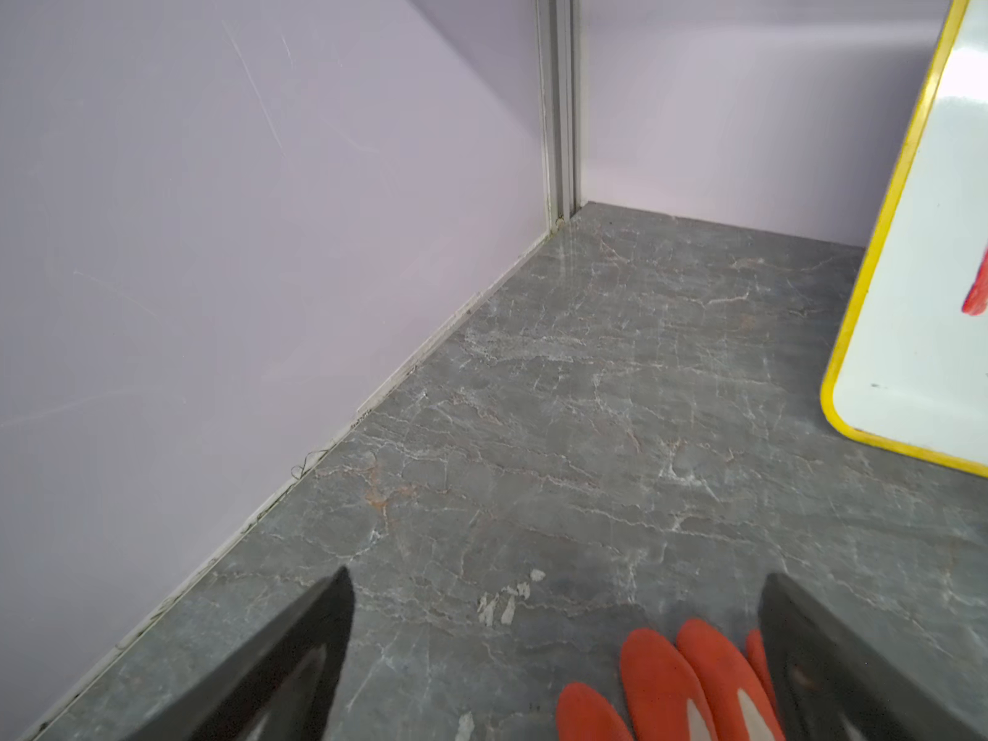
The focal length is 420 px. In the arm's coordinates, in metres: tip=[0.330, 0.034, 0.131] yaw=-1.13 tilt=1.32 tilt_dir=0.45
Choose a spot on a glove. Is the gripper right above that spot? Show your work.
Glove: pixel (684, 680)
Where the gripper would land: (552, 714)
Gap right in the image ≈ 0.051 m
Gap up in the image ≈ 0.007 m
Image right, in the arm's axes = (cos(yaw), sin(yaw)) = (cos(-1.13), sin(-1.13)) = (0.427, -0.904)
Image up, in the arm's axes = (-sin(yaw), cos(yaw)) = (0.904, 0.427)
Move = gap right · image right + gap up · image up = 0.051 · (0.427, -0.904) + 0.007 · (0.904, 0.427) = (0.028, -0.043) m
Goal = tip + move = (0.330, 0.034) + (0.028, -0.043) = (0.358, -0.009) m
Length of the move = √(0.028² + (-0.043)²) = 0.051 m
Lined up (within 0.02 m)? 0.051 ≥ 0.02, so no
